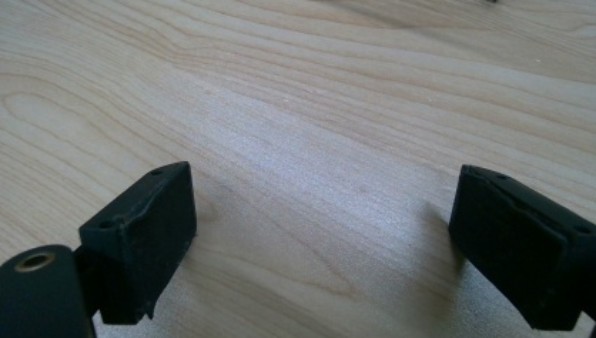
- the point at (398, 83) depth from viewpoint: 13 cm
- the point at (156, 284) depth from viewpoint: 7 cm
- the point at (134, 43) depth from viewpoint: 14 cm
